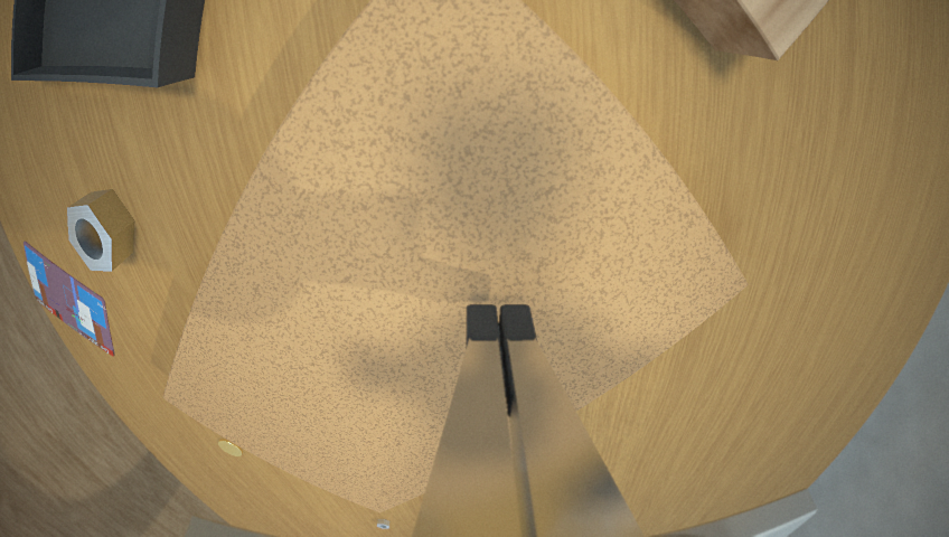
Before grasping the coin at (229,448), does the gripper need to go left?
yep

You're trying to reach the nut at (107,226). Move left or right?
left

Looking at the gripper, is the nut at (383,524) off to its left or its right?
left

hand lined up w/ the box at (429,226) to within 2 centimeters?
nope

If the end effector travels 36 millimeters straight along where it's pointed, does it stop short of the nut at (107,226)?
nope

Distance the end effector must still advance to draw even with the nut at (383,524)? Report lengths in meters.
0.032

